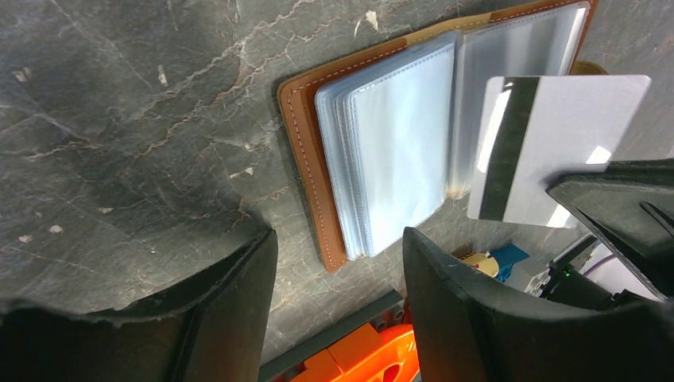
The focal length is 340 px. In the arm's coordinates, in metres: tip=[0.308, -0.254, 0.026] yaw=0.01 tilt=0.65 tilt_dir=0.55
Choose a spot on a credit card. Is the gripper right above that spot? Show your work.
Credit card: pixel (571, 136)
Going straight down, the gripper lands at: (326, 223)
Error right in the picture ≈ 0.094 m
Error up in the picture ≈ 0.037 m
Picture right, in the arm's axes = (cos(yaw), sin(yaw)) = (cos(0.01), sin(0.01)) = (1.000, 0.010)
Picture up, in the arm's axes = (-sin(yaw), cos(yaw)) = (-0.010, 1.000)
Move = error right · picture right + error up · picture up = 0.094 · (1.000, 0.010) + 0.037 · (-0.010, 1.000) = (0.094, 0.038) m
Goal = tip + move = (0.308, -0.254) + (0.094, 0.038) = (0.402, -0.216) m
Distance to move = √(0.094² + 0.038²) = 0.101 m
Lined up (within 0.02 m)? 0.101 ≥ 0.02, so no
